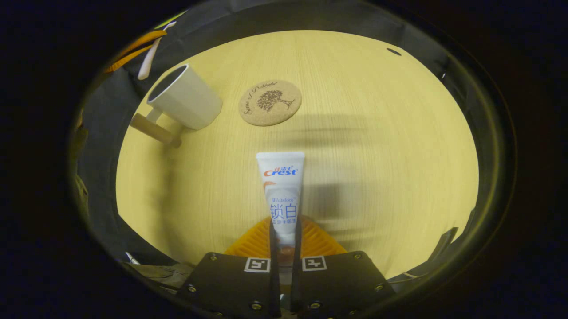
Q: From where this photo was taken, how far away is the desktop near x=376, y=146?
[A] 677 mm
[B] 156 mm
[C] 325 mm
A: [B]
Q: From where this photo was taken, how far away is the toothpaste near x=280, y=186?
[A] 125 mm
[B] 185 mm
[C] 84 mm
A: [A]
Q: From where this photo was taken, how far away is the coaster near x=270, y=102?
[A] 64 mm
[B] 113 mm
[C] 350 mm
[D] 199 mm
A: [D]
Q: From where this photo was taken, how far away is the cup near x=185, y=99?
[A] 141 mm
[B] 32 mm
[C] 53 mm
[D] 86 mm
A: [A]
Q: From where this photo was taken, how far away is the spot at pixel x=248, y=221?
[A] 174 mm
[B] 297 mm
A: [A]
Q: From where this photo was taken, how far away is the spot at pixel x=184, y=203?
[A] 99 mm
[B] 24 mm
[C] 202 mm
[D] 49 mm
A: [C]
